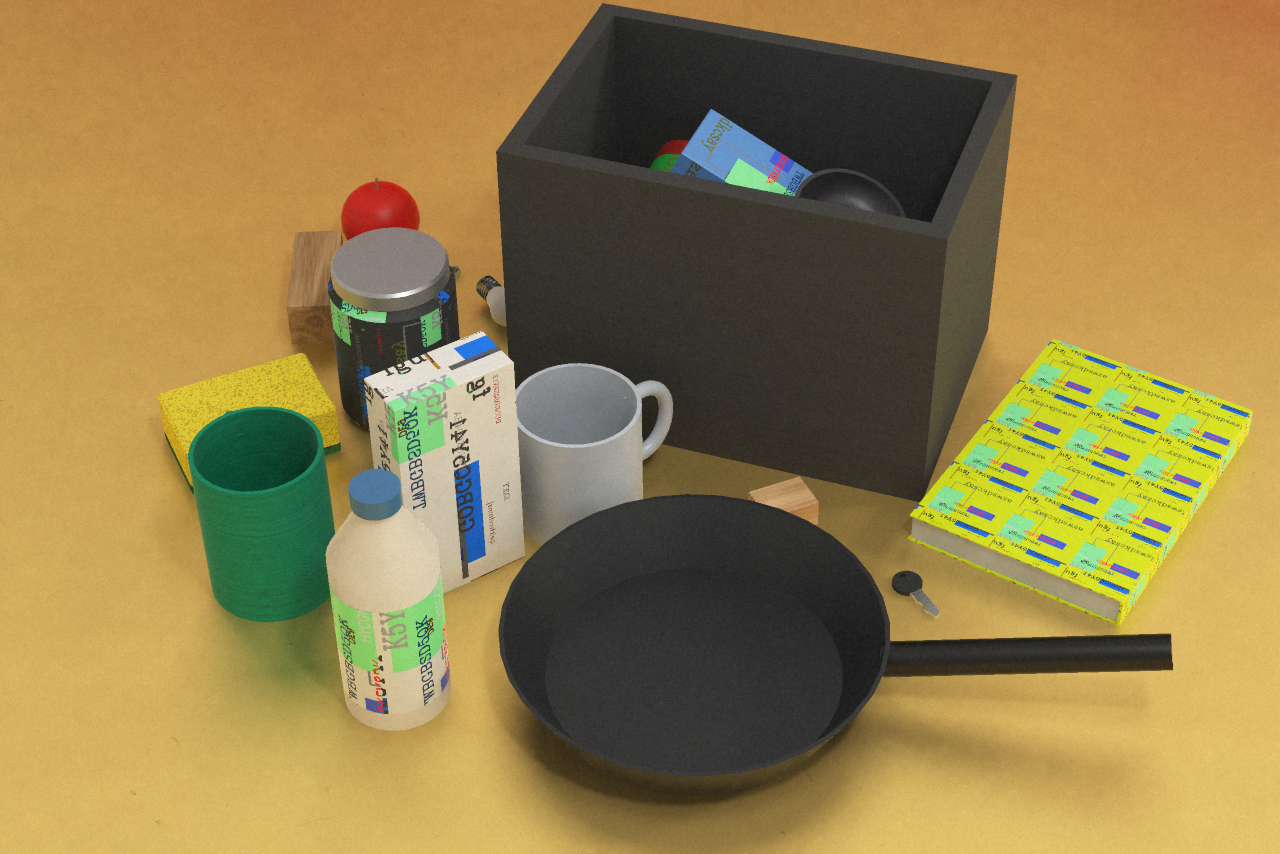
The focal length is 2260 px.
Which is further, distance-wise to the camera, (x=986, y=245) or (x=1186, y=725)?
(x=986, y=245)

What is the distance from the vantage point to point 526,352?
157.3 centimetres

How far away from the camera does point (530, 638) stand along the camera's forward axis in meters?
1.413

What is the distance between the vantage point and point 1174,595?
1.466m

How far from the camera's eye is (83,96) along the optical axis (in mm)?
1934

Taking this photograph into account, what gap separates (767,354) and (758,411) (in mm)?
51

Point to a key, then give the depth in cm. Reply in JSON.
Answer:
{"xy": [914, 590], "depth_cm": 146.7}

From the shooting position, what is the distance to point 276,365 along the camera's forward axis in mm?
1591

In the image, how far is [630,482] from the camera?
58.43 inches

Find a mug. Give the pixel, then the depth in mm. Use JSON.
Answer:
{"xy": [267, 526], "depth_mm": 1402}

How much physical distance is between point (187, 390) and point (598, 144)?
340 millimetres

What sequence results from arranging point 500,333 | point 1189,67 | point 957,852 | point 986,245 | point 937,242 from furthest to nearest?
point 1189,67 → point 500,333 → point 986,245 → point 937,242 → point 957,852

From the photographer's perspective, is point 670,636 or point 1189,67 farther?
point 1189,67

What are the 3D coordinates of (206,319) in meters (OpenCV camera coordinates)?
(-0.325, -0.081, 1.696)

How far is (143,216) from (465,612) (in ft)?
1.724

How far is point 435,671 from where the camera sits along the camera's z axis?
1370 millimetres

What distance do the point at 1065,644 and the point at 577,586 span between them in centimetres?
31.5

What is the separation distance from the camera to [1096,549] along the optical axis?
1468 millimetres

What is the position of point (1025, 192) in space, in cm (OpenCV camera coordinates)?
(30.9, -18.8, 181.3)
